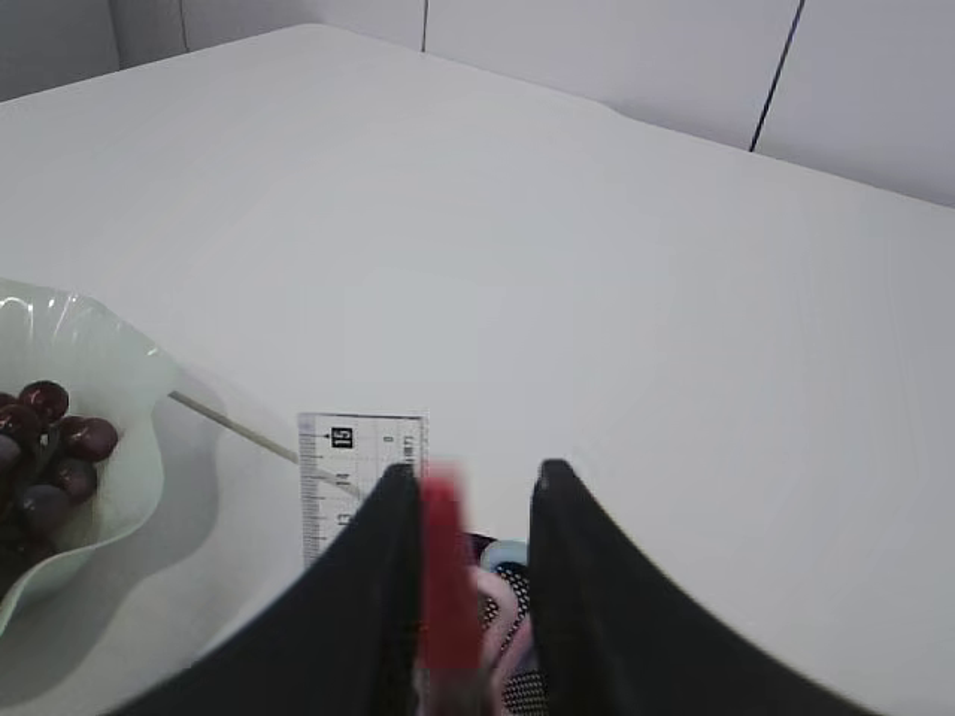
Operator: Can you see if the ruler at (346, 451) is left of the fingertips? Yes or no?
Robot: Yes
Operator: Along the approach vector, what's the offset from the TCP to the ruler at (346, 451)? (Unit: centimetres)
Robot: 4.5 cm
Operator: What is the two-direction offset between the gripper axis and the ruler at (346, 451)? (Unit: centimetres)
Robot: 2.9 cm to the left, then 2.3 cm down
